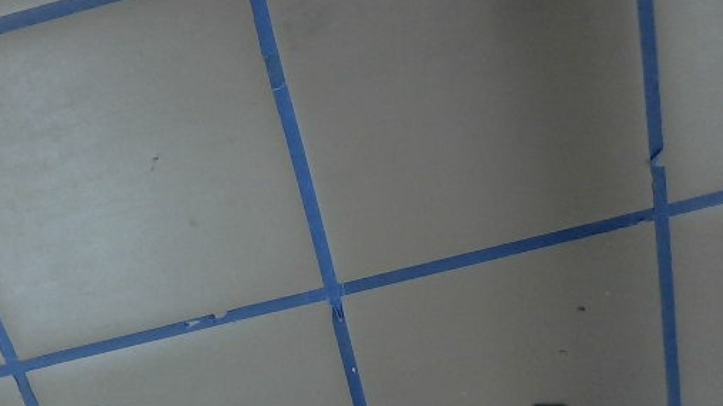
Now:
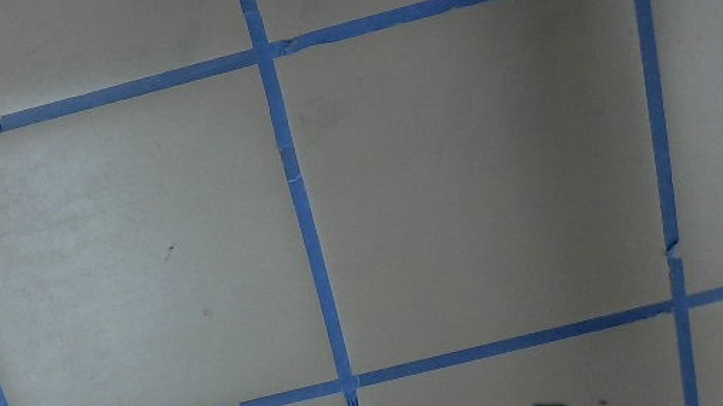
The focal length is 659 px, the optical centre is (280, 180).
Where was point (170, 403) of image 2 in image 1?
[158, 312]
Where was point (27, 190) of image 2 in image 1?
[8, 99]
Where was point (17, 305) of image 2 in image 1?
[3, 216]
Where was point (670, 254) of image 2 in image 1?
[654, 162]
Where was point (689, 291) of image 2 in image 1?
[671, 199]
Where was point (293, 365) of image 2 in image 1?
[278, 274]
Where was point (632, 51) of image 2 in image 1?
out of view
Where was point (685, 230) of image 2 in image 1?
[669, 138]
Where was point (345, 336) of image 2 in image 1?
[330, 246]
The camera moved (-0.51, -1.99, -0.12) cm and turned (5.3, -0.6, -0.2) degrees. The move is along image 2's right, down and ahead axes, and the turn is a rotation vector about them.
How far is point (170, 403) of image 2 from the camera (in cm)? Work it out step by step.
Match in image 1: (158, 312)
Lens distortion: small
Corrected for the turn = (158, 312) rotated by (-5.3, 0.6, 0.2) degrees = (162, 376)
Disparity in y = 376 − 403 = -27 px
Pixels from centre = 376 − 180 = 196 px
Depth = (focal length × move down − pixels from centre × move ahead) / disparity = (659 × (-1.99) − 196 × (-0.12)) / (-27) = (-1311.41 − (-23.52)) / (-27) = -1287.89 / (-27) = 47.7 cm
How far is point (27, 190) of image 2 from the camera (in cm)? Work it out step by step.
Match in image 1: (8, 99)
Lens distortion: small
Corrected for the turn = (8, 99) rotated by (-5.3, 0.6, 0.2) degrees = (18, 160)
Disparity in y = 160 − 190 = -30 px
Pixels from centre = 160 − 180 = -20 px
Depth = (focal length × move down − pixels from centre × move ahead) / disparity = (659 × (-1.99) − (-20) × (-0.12)) / (-30) = (-1311.41 − 2.4) / (-30) = -1313.81 / (-30) = 43.8 cm
